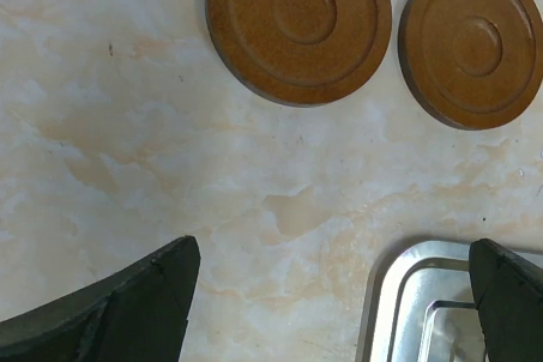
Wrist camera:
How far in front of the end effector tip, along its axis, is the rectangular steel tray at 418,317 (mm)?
Approx. 54 millimeters.

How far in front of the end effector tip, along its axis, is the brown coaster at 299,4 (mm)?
Approx. 174 millimeters.

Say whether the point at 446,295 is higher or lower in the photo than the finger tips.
Lower.

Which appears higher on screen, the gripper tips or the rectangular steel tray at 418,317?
The gripper tips.

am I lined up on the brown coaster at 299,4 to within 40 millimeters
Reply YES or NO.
YES.

